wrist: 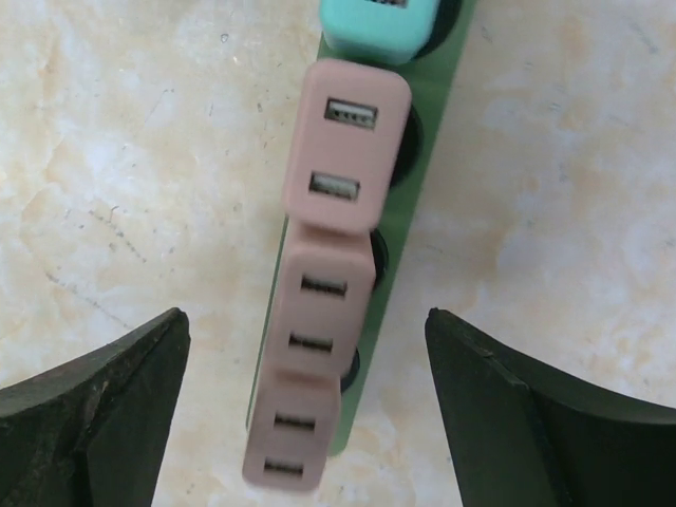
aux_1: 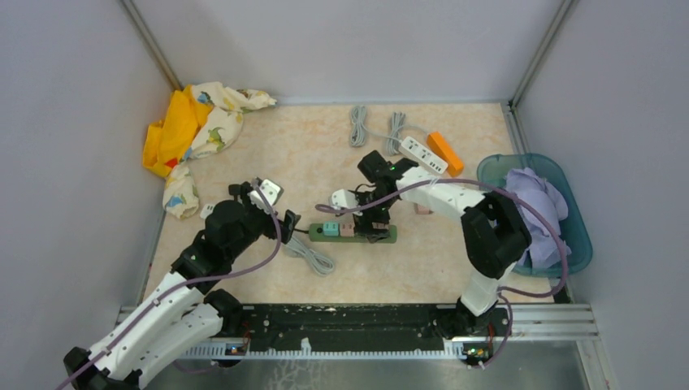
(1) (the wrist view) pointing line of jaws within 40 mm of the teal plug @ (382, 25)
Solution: no
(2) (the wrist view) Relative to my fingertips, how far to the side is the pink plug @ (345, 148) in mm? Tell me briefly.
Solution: Approximately 10 mm right.
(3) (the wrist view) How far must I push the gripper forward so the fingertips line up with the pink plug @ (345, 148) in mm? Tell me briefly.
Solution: Around 10 mm forward.
